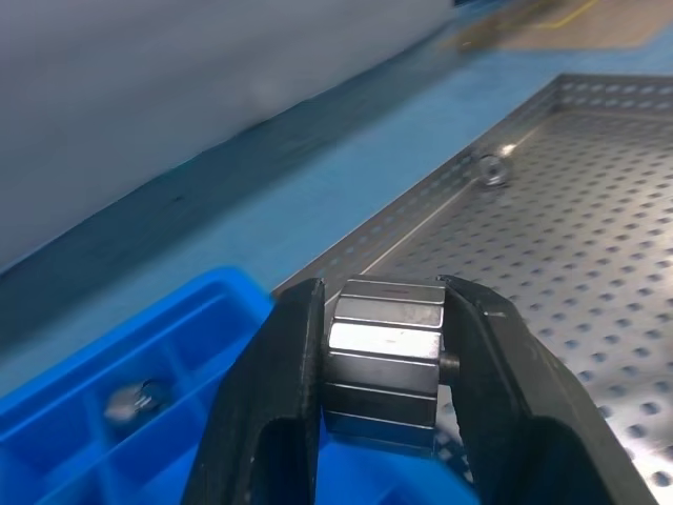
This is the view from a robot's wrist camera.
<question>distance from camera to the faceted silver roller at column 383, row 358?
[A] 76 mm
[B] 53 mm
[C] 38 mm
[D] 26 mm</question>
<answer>[A]</answer>
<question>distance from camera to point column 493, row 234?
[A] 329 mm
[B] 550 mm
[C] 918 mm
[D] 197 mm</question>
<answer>[A]</answer>
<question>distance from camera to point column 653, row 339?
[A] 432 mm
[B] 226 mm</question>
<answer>[B]</answer>
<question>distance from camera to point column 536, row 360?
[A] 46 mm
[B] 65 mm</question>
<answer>[B]</answer>
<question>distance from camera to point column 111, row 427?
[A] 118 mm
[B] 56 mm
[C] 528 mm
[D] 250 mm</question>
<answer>[D]</answer>
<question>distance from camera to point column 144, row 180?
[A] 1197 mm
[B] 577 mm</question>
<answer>[B]</answer>
